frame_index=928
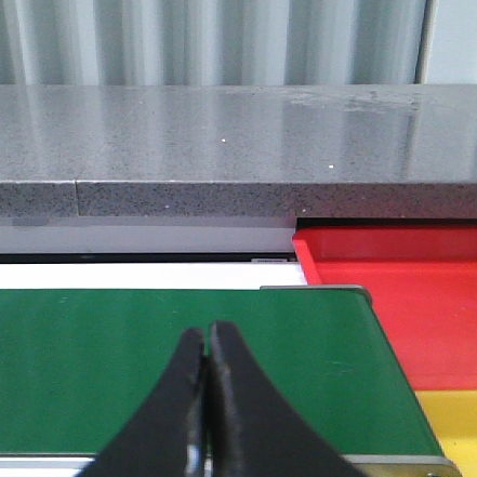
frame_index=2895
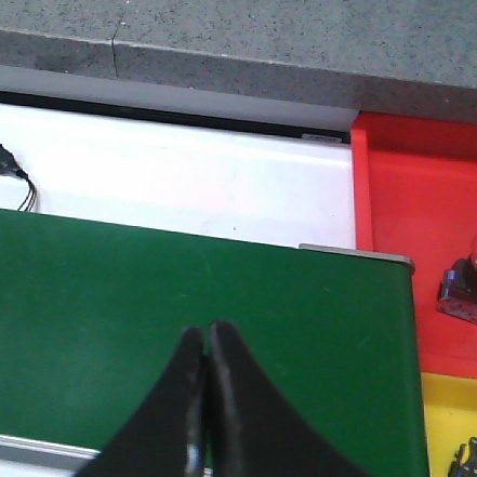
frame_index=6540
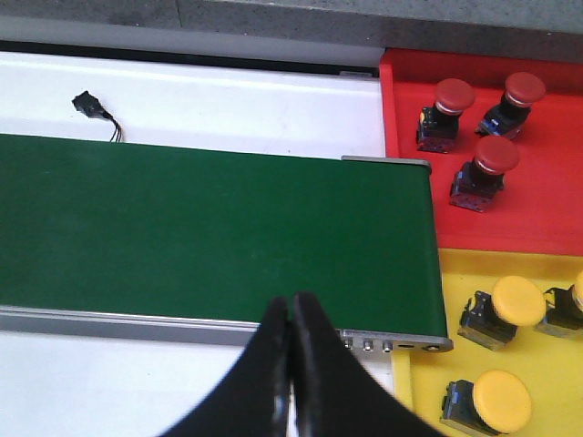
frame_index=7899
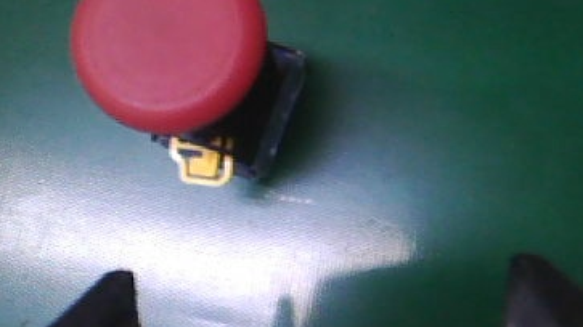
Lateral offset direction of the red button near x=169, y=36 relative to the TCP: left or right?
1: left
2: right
1
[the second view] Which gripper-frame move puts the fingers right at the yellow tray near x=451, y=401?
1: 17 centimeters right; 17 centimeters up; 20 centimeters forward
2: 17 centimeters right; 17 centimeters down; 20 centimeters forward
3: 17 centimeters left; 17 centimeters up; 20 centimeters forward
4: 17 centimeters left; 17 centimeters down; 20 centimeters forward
2
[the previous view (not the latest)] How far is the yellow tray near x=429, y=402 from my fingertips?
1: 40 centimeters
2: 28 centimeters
2
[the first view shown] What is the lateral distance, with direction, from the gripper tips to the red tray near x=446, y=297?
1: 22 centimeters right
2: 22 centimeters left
1
